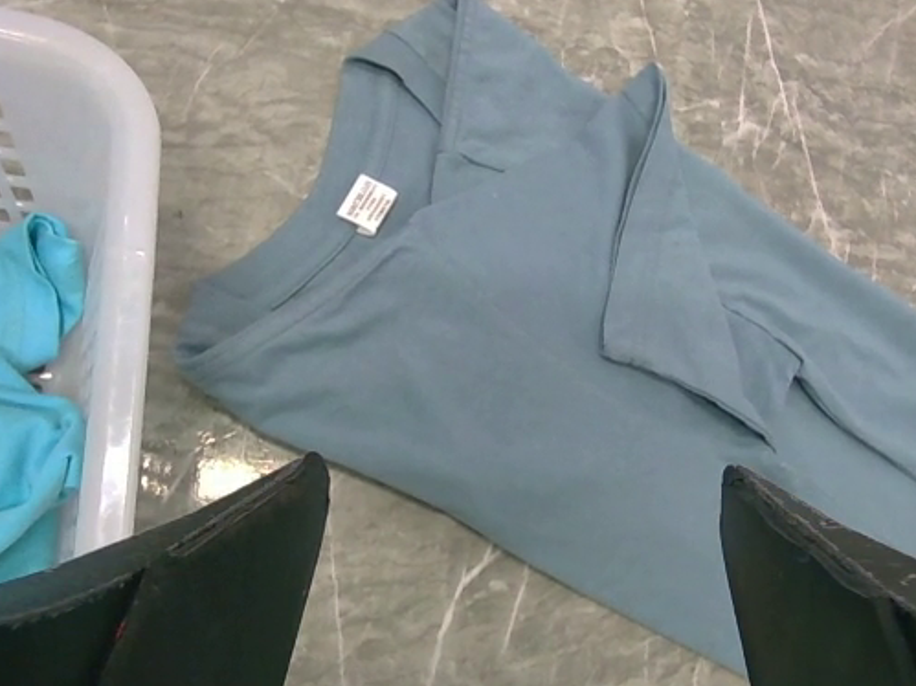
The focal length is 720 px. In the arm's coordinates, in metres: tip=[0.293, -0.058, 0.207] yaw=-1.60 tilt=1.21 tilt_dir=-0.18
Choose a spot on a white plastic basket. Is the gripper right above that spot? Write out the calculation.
White plastic basket: pixel (61, 118)
Where the gripper would land: (374, 550)
Gap right in the picture ≈ -0.128 m
Gap up in the picture ≈ 0.127 m
Picture right, in the arm's axes = (cos(yaw), sin(yaw)) = (cos(-1.60), sin(-1.60)) = (-0.029, -1.000)
Picture up, in the arm's axes = (-sin(yaw), cos(yaw)) = (1.000, -0.029)
Move = gap right · picture right + gap up · picture up = -0.128 · (-0.029, -1.000) + 0.127 · (1.000, -0.029) = (0.131, 0.124) m
Target = tip + move = (0.293, -0.058) + (0.131, 0.124) = (0.424, 0.066) m
Distance to move = √(0.131² + 0.124²) = 0.180 m
Lined up (within 0.02 m)? 0.180 ≥ 0.02, so no
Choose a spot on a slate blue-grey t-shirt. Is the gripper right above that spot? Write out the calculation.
Slate blue-grey t-shirt: pixel (575, 325)
Where the gripper would land: (374, 550)
Gap right in the picture ≈ 0.094 m
Gap up in the picture ≈ 0.123 m
Picture right, in the arm's axes = (cos(yaw), sin(yaw)) = (cos(-1.60), sin(-1.60)) = (-0.029, -1.000)
Picture up, in the arm's axes = (-sin(yaw), cos(yaw)) = (1.000, -0.029)
Move = gap right · picture right + gap up · picture up = 0.094 · (-0.029, -1.000) + 0.123 · (1.000, -0.029) = (0.120, -0.098) m
Target = tip + move = (0.293, -0.058) + (0.120, -0.098) = (0.413, -0.156) m
Distance to move = √(0.120² + (-0.098)²) = 0.155 m
Lined up (within 0.02 m)? 0.155 ≥ 0.02, so no
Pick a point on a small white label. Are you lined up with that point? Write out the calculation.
Small white label: pixel (371, 197)
Where the gripper would land: (374, 550)
Gap right in the picture ≈ -0.018 m
Gap up in the picture ≈ 0.173 m
Picture right, in the arm's axes = (cos(yaw), sin(yaw)) = (cos(-1.60), sin(-1.60)) = (-0.029, -1.000)
Picture up, in the arm's axes = (-sin(yaw), cos(yaw)) = (1.000, -0.029)
Move = gap right · picture right + gap up · picture up = -0.018 · (-0.029, -1.000) + 0.173 · (1.000, -0.029) = (0.174, 0.013) m
Target = tip + move = (0.293, -0.058) + (0.174, 0.013) = (0.467, -0.045) m
Distance to move = √(0.174² + 0.013²) = 0.174 m
Lined up (within 0.02 m)? 0.174 ≥ 0.02, so no
